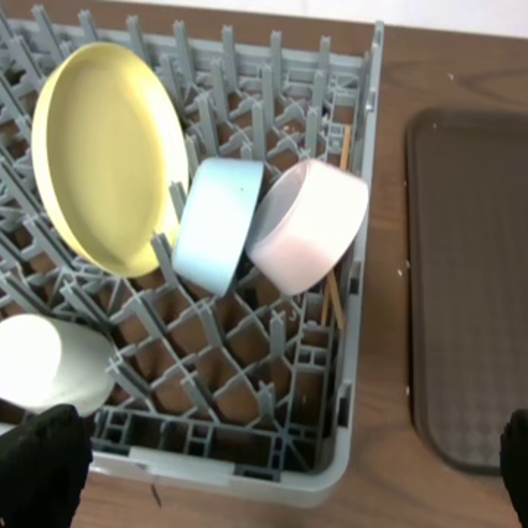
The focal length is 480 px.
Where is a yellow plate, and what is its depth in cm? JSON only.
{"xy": [107, 154], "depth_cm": 38.9}
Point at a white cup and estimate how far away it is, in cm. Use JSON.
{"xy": [41, 364], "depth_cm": 31.8}
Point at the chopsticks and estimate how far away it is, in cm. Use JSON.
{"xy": [333, 286], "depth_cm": 37.6}
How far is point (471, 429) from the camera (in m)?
0.399
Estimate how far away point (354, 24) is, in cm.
66.2
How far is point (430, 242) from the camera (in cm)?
48.8
